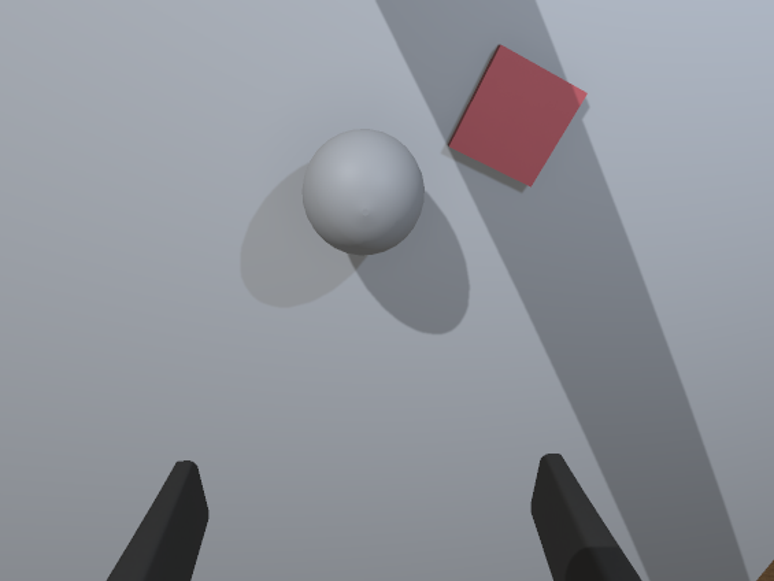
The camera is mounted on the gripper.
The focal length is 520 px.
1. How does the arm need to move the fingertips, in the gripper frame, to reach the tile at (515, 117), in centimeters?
8.6 to the right, 3.4 up and 23.9 forward
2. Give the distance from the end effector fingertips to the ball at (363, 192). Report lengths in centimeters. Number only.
17.6
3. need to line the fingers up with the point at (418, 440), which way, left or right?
right
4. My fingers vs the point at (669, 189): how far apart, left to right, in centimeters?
19.1 to the right
